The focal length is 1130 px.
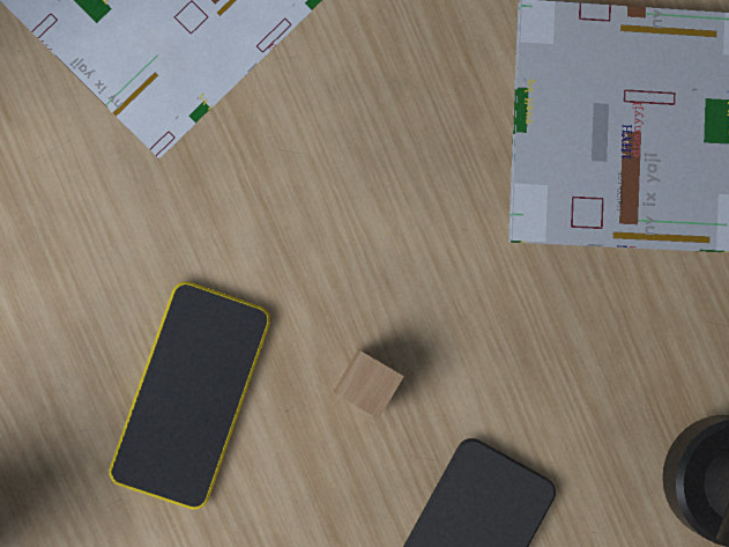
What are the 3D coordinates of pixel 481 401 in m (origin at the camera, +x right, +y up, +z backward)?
(0.081, -0.089, -0.787)

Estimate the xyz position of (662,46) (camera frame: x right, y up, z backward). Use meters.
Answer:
(0.209, 0.159, -0.791)

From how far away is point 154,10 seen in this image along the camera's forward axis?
30.57 inches

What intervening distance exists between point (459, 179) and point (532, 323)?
0.112 m

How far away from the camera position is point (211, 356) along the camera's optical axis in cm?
76.7

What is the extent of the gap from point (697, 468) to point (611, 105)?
0.837 ft

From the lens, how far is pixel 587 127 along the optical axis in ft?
2.579

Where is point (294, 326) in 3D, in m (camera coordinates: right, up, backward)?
(-0.048, -0.036, -0.779)

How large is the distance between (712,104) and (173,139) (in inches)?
14.79

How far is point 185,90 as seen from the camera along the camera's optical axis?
77.7 centimetres

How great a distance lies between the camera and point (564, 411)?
31.14 inches

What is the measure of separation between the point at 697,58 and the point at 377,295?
11.01 inches

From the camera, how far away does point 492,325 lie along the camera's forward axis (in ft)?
2.587

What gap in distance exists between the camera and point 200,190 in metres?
0.777

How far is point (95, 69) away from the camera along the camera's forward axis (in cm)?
77.3

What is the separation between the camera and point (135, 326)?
77.2 cm
